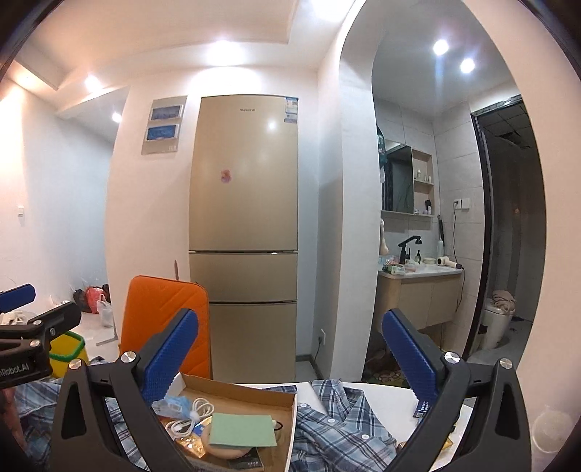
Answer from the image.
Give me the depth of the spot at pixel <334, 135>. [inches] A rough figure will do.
~48 inches.
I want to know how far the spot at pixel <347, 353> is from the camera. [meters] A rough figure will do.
~1.22 meters.
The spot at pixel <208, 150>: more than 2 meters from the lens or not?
No.
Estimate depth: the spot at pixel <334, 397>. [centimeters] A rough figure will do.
~36 centimeters.
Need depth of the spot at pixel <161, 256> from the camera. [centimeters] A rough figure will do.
~141 centimeters.
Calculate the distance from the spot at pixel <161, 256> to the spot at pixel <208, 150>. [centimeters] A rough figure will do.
~89 centimeters.
